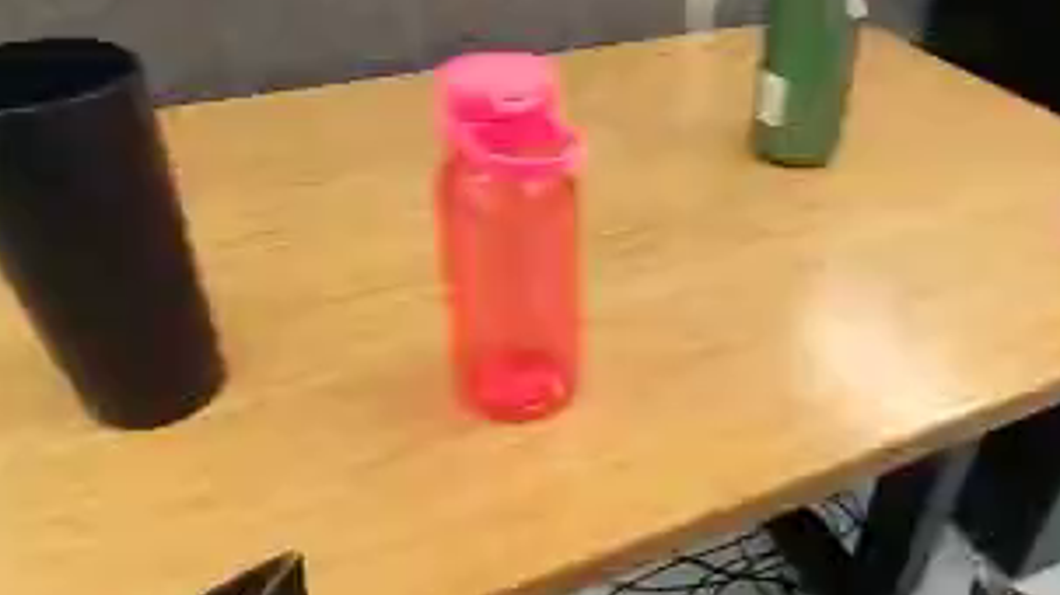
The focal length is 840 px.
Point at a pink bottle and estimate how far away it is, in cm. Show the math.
Location: (512, 253)
Edge pixels: (509, 54), (509, 421)
Size in pixels = 421 - 54 = 367 px
Actual size: about 17.5 cm
Depth = focal length * actual size / size in pixels = 840 * 17.5 / 367 = 40.1 cm
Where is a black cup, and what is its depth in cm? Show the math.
Location: (89, 239)
Edge pixels: (0, 272), (174, 175)
Size in pixels = sqrt((174 - 0)^2 + (272 - 175)^2) = 199 px
Actual size: about 8.1 cm
Depth = focal length * actual size / size in pixels = 840 * 8.1 / 199 = 34.2 cm
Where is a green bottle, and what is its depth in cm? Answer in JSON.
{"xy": [816, 22], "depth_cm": 60.1}
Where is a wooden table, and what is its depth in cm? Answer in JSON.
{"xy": [690, 414], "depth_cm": 44.7}
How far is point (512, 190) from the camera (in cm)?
34.7
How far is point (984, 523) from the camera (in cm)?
128.5
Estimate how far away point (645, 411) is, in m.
0.449
